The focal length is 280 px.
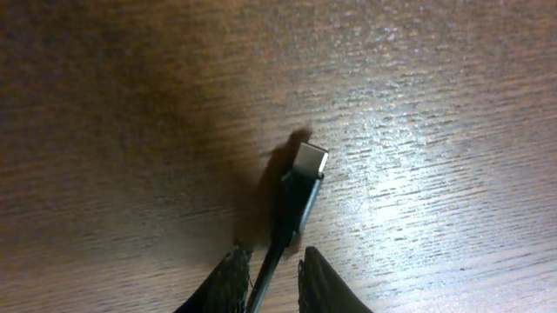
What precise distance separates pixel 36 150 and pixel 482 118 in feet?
0.407

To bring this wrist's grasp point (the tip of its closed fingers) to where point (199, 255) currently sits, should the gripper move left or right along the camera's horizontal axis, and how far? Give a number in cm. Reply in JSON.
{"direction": "left", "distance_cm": 2.6}

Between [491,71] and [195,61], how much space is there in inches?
3.15

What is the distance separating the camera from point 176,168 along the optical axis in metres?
0.077

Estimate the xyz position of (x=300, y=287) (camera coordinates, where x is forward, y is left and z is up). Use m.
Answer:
(0.103, -0.009, -0.048)

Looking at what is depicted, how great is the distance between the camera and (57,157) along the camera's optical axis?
0.231 feet

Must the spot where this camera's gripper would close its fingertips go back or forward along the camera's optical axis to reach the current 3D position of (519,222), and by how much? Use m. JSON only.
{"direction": "forward", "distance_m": 0.021}

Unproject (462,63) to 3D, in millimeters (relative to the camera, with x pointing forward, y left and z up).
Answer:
(76, -51, 25)

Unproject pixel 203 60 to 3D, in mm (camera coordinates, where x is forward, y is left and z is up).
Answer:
(64, 17, 22)

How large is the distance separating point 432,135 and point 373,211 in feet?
0.104

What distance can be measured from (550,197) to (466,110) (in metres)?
0.067

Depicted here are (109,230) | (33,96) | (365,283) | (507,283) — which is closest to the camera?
(33,96)

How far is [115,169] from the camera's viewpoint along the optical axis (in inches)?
2.92

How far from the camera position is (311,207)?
8.8 centimetres

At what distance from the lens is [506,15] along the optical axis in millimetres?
71

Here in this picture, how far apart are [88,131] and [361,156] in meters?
0.074

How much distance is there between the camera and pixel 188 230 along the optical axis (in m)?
0.089

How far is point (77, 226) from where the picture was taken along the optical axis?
3.20 inches

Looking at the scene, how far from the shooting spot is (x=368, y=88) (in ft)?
0.245

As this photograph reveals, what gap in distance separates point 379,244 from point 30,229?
114 millimetres

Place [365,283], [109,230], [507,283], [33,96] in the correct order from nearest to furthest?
[33,96]
[109,230]
[365,283]
[507,283]

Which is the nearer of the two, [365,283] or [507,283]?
[365,283]

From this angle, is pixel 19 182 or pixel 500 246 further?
pixel 500 246

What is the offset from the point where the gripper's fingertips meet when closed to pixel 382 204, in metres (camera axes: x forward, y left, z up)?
(0.003, -0.037, 0.018)

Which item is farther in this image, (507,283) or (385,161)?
(507,283)

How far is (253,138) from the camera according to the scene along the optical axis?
7.7 cm

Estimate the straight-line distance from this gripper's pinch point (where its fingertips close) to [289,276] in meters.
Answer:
0.017
